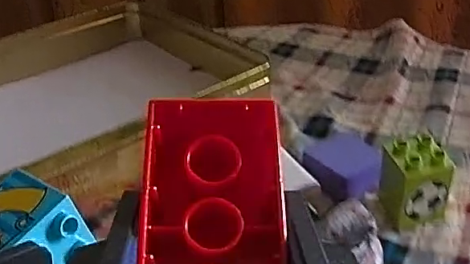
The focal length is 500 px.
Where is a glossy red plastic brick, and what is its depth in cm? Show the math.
Location: (213, 226)
Edge pixels: (139, 234), (285, 234)
Span in the image = 285 - 139 = 146 px
Physical span ≈ 3.1 cm
Depth = focal length · physical span / span in the image = 500 · 3.1 / 146 = 10.6 cm
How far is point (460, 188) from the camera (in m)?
0.273
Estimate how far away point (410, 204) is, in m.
0.244
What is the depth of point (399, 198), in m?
0.247
